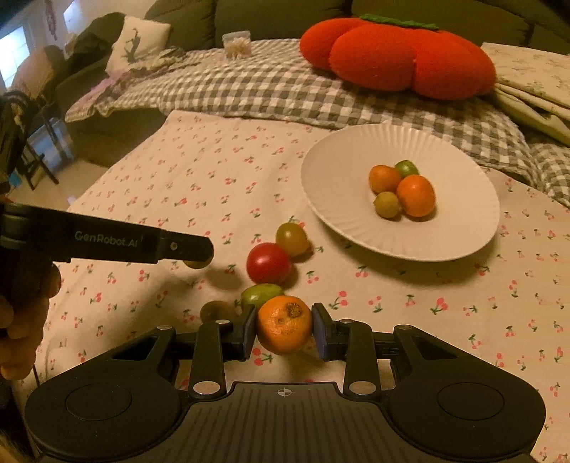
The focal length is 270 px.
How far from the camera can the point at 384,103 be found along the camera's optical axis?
340 millimetres

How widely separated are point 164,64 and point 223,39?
40.5 centimetres

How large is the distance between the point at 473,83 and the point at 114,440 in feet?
1.533

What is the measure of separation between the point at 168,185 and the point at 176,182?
0.044ft

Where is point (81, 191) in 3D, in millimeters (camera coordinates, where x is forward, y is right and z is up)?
(992, -992, 267)

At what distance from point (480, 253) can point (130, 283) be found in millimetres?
364

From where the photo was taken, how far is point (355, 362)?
0.070 metres

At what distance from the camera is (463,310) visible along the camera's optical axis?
18.7 cm

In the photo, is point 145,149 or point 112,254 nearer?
point 112,254

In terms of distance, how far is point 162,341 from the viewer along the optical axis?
0.252 feet

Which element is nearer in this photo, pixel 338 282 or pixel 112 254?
pixel 112 254

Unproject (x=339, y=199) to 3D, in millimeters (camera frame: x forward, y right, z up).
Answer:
(256, 53, 46)

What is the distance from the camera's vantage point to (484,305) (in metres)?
0.185

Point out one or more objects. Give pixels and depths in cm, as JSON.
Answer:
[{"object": "white plate", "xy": [445, 235], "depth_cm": 21.2}, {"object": "green fruit", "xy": [258, 295], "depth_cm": 19.9}, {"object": "yellow-green tomato", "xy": [292, 239], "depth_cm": 23.2}, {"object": "brownish fruit", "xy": [216, 311], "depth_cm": 19.8}, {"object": "red tomato", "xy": [268, 263], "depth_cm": 21.1}]

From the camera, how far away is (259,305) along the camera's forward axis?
0.196 metres

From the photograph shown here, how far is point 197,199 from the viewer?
313 millimetres

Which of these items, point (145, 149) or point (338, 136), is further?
point (145, 149)

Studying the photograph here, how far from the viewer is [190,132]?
17.35 inches
